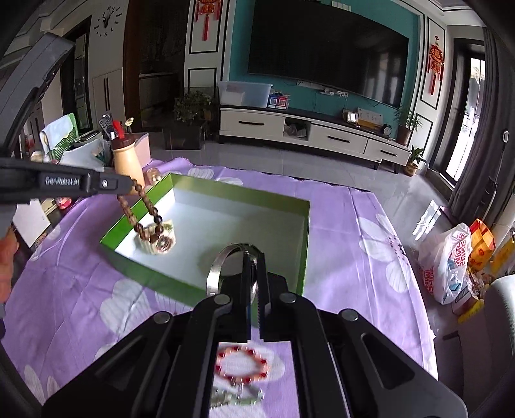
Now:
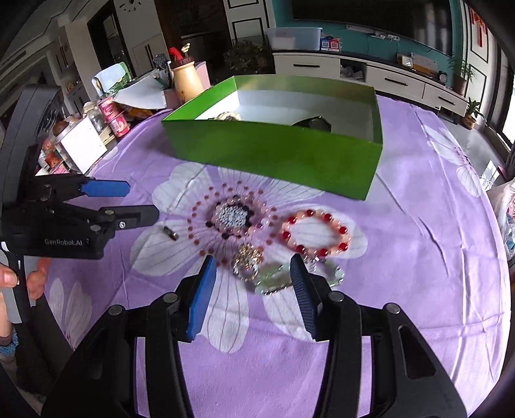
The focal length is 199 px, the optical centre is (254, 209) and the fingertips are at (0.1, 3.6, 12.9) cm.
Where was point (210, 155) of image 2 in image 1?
[145, 279]
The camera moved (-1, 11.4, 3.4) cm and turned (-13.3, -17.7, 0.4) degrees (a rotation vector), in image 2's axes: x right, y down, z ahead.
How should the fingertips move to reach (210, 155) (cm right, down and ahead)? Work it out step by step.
Match in image 1: (145, 279)
Lens distortion: too large to triangulate
Estimated depth: about 25.0 cm
Right of the camera: about -5.8 cm
Down from the camera: about -7.1 cm
From the fingertips = (right, down, depth) - fingertips = (-5.8, -7.1, 25.0) - (0.1, 3.6, 12.9) = (-5.9, -10.7, 12.1) cm
Between the fingers? no
